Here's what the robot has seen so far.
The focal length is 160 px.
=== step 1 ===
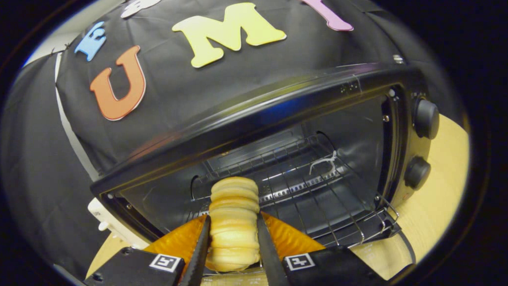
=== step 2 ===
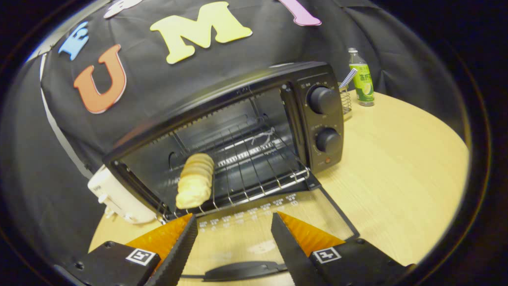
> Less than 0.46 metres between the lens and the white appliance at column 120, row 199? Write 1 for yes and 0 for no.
1
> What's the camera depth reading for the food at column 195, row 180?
approx. 0.178 metres
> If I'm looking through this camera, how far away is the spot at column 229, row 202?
approx. 0.196 metres
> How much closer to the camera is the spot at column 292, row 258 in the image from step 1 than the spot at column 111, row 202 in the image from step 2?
0.144 metres
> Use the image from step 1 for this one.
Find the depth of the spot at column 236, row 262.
approx. 0.085 metres
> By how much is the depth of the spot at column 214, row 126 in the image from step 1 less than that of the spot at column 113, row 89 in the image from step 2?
0.364 metres
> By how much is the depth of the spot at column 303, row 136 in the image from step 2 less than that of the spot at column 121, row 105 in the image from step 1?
0.244 metres
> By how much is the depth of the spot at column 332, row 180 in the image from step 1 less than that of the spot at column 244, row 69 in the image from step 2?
0.321 metres
